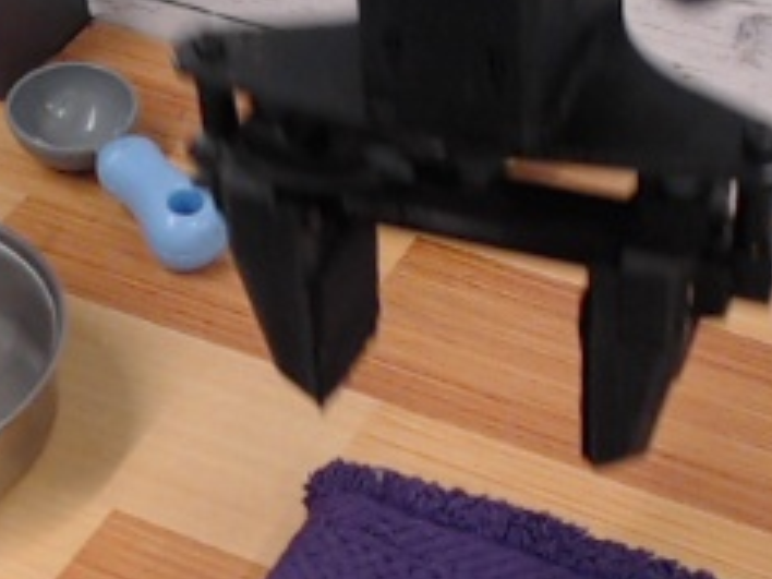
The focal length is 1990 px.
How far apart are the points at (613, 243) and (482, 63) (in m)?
0.038
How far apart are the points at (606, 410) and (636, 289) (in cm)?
3.0
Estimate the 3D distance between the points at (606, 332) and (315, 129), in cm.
6.1
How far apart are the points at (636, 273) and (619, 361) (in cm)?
2.0
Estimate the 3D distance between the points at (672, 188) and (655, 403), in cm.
3.8
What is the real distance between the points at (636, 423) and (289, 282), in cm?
6.3
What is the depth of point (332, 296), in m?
0.351
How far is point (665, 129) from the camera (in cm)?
30.3
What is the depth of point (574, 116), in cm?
30.7
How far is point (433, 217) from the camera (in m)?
0.329
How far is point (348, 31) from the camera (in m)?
0.326
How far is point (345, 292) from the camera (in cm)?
35.7
